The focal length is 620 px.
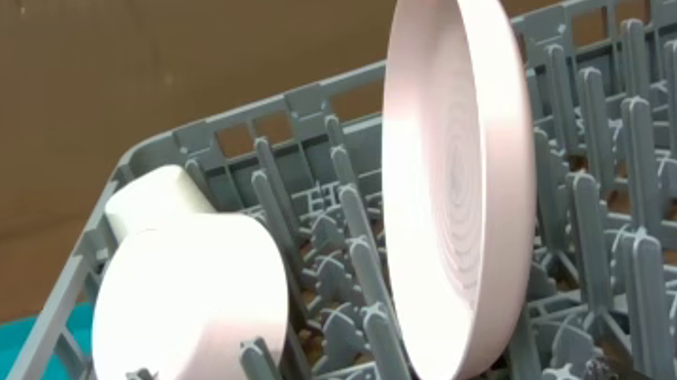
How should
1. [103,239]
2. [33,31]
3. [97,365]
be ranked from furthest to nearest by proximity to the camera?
[33,31] > [103,239] > [97,365]

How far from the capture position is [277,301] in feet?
0.957

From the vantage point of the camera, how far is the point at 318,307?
1.344ft

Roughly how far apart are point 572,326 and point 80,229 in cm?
49.7

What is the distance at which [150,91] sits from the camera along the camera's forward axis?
1.948ft

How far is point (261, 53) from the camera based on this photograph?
58.4 cm

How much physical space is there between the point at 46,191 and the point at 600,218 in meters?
0.551

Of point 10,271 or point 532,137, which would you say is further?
point 10,271

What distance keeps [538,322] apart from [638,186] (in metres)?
0.109

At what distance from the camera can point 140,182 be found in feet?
1.272

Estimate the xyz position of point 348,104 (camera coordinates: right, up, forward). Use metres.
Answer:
(0.007, 0.070, 0.502)

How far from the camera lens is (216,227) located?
31.2cm

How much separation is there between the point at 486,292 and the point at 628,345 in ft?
0.473

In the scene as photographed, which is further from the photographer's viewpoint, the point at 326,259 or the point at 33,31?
the point at 33,31

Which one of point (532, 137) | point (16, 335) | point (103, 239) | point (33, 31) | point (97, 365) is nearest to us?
point (532, 137)

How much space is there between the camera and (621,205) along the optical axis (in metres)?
0.419

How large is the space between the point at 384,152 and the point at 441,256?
0.080 m

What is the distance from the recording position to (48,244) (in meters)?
0.613

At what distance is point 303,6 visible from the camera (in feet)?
1.853

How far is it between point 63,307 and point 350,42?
14.67 inches

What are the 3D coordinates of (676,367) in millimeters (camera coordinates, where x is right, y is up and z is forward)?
(149, -78, 289)

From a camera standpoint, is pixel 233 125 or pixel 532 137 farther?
pixel 233 125

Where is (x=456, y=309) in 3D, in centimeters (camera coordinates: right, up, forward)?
(5.8, -5.9, 31.5)
